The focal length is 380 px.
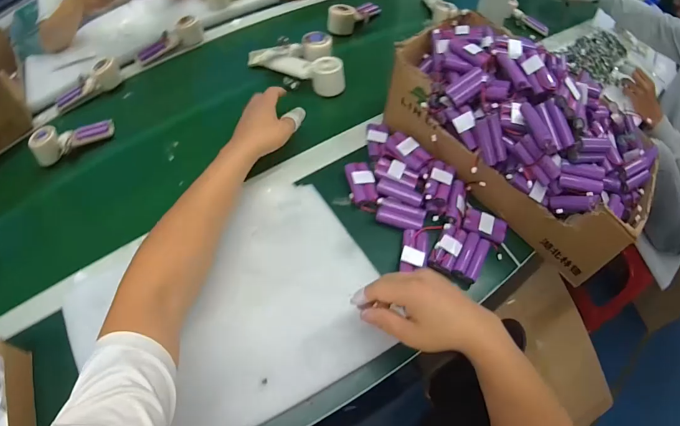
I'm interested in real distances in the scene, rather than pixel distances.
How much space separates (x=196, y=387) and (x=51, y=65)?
2.652 ft

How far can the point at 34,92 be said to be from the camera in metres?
0.63

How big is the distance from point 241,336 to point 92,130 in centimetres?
48.0

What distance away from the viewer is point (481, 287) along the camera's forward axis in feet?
1.69

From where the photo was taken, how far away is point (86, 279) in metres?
0.44

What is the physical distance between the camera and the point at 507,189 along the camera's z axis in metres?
0.50

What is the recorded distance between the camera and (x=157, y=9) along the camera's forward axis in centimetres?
79.0

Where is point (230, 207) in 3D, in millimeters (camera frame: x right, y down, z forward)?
(-134, -6, 457)

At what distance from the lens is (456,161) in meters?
0.51

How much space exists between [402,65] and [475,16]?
0.21 metres

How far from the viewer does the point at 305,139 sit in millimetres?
633

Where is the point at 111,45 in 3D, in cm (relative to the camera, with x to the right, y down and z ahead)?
(-52.4, -40.9, 72.5)

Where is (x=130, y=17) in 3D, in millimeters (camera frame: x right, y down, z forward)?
(-508, -507, 774)

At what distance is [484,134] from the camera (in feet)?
1.57

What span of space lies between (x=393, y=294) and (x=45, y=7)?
1099mm

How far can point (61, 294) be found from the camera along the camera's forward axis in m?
0.43

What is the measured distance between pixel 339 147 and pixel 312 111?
0.321 feet
